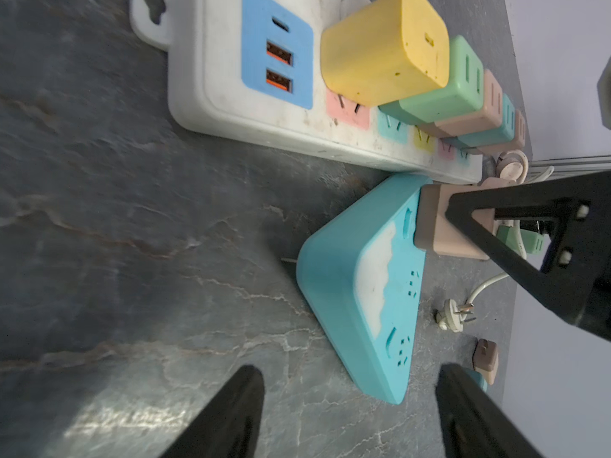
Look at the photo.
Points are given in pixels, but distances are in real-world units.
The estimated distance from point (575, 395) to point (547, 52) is 26 in.
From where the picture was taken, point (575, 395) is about 22 in away.
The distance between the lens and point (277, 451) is 6 in.
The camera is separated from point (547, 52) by 19 in.
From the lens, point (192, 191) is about 5 in away.
